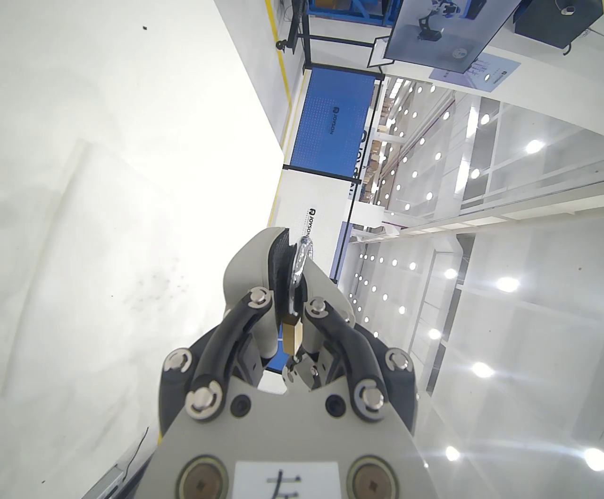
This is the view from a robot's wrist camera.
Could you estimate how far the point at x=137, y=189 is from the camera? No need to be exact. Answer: 21cm.
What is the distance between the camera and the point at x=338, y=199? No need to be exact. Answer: 309cm.
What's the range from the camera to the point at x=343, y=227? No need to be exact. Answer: 310cm.
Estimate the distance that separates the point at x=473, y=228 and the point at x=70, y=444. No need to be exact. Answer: 626cm.
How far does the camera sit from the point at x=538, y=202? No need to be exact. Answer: 346cm.
